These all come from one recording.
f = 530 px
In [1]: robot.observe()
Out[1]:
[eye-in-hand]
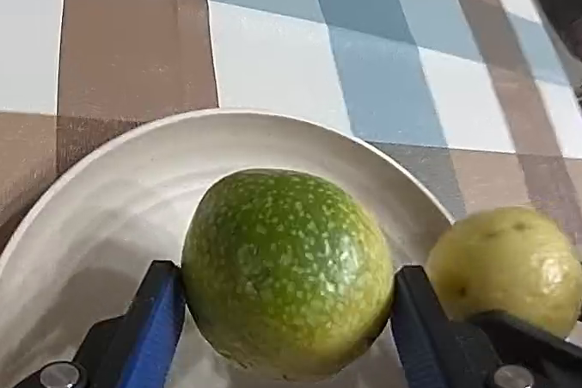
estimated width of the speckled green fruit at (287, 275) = 0.05 meters
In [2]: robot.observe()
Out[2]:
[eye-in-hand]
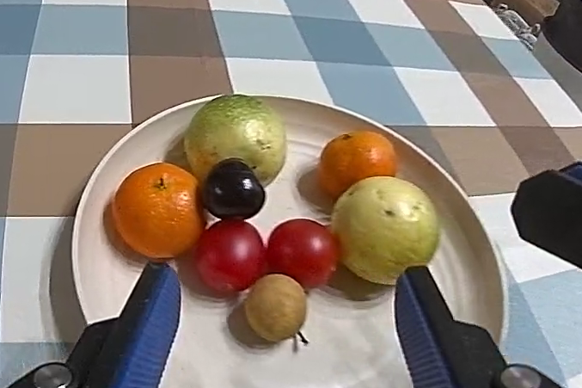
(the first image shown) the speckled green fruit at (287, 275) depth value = 0.10 meters
